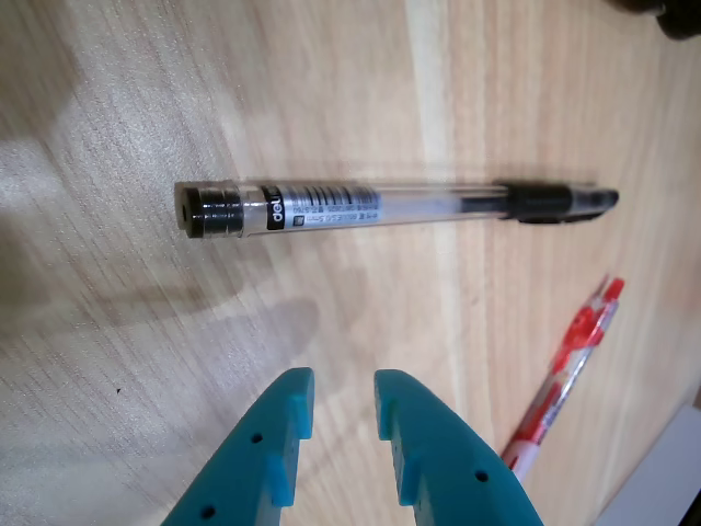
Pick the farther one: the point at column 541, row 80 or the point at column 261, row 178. The point at column 541, row 80
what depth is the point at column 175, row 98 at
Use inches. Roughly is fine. 4 inches
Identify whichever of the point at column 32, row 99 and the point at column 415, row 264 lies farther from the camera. The point at column 415, row 264
